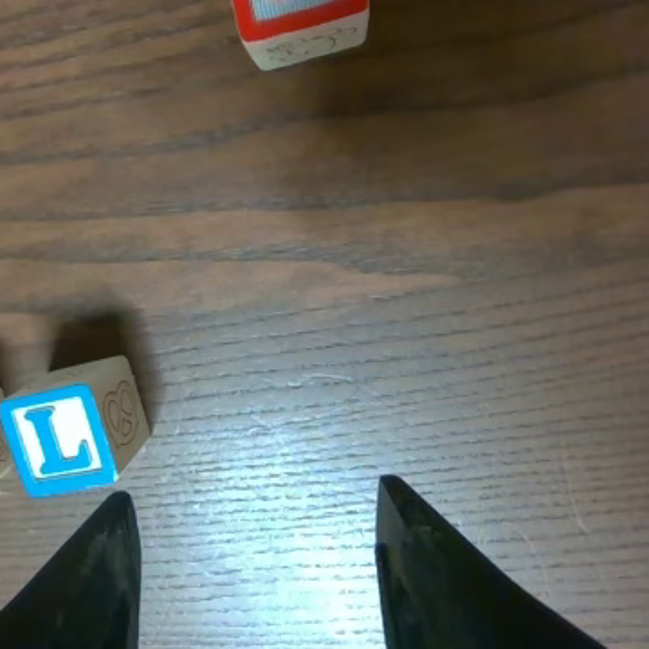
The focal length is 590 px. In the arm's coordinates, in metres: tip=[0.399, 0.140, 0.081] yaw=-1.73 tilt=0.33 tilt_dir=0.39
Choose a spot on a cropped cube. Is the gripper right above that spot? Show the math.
Cropped cube: at (292, 29)
Going straight down, the gripper lands at: (292, 392)
Error right in the image ~ 0.001 m
Error up in the image ~ 0.095 m
Image right, in the arm's axes = (cos(yaw), sin(yaw)) = (cos(-1.73), sin(-1.73)) = (-0.159, -0.987)
Image up, in the arm's axes = (-sin(yaw), cos(yaw)) = (0.987, -0.159)
Move = error right * image right + error up * image up = 0.001 * (-0.159, -0.987) + 0.095 * (0.987, -0.159) = (0.094, -0.016) m
Goal = tip + move = (0.399, 0.140) + (0.094, -0.016) = (0.493, 0.124) m
Distance to move = sqrt(0.094**2 + (-0.016)**2) = 0.095 m
Lined up (within 0.02 m)? 0.095 >= 0.02, so no
